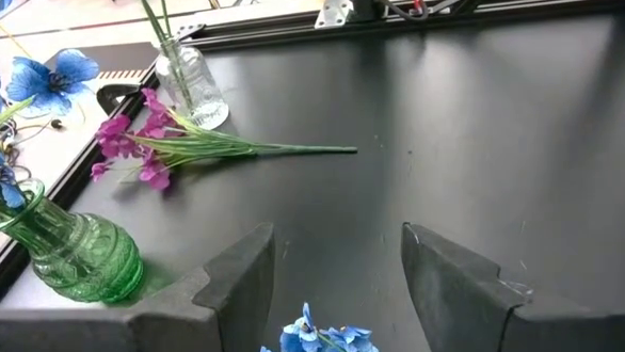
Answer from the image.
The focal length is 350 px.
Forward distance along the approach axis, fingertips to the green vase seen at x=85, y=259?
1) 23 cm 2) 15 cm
2) 15 cm
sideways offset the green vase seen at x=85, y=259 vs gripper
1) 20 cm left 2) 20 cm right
1) 20 cm left
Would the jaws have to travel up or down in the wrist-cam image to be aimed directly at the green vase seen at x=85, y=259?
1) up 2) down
2) down
